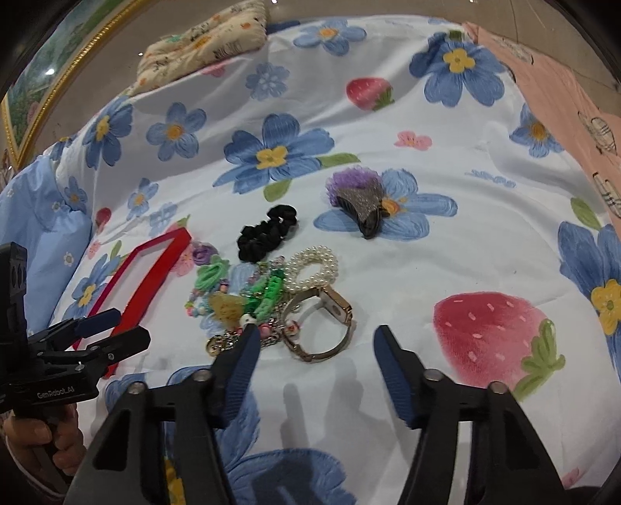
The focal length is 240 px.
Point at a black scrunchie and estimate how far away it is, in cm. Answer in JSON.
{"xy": [257, 241], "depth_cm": 29.1}
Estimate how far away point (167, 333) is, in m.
0.244
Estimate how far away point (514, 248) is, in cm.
19.2
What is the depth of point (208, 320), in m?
0.244
